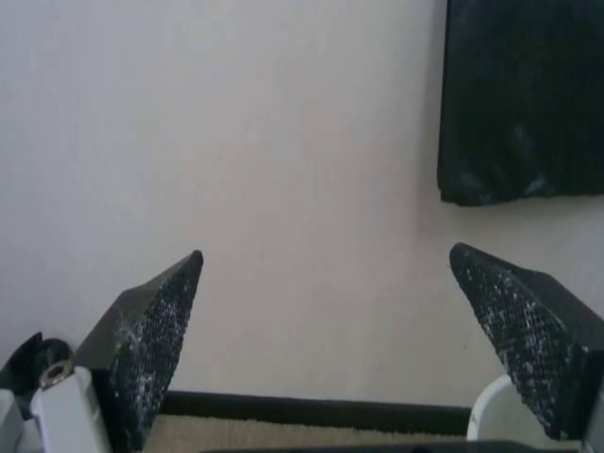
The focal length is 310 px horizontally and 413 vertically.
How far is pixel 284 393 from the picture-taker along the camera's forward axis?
0.696 metres

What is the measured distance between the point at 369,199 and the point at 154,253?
1.390ft

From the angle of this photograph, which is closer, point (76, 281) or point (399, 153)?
point (399, 153)

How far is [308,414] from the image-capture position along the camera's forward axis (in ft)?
2.247

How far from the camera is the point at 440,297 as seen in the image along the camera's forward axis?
0.560 m

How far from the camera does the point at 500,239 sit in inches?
19.91

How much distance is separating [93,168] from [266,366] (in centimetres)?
45.0

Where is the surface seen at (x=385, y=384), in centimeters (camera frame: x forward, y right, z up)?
(64.6, 17.4, -24.6)

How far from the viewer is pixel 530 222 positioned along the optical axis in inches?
19.30

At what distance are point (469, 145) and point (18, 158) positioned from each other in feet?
2.524

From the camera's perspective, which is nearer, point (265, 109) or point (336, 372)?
point (265, 109)

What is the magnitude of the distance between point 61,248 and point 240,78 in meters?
0.482

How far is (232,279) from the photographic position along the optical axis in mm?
605

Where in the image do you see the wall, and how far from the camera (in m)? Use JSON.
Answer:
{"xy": [326, 252], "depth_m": 0.556}

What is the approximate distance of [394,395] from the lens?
0.654 metres

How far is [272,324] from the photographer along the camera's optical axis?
632 mm

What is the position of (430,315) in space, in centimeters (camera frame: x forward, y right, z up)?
(57.5, 23.8, -12.2)
